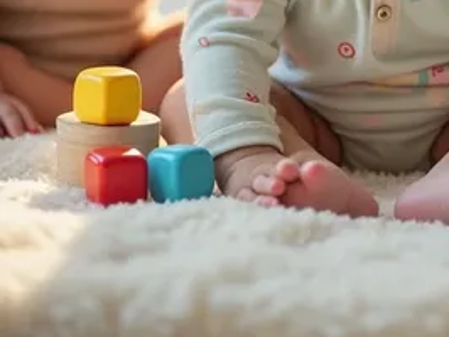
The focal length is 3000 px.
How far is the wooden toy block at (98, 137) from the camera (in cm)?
166.5
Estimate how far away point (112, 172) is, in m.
1.608
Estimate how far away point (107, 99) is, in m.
1.659
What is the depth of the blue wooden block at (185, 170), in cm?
160.1
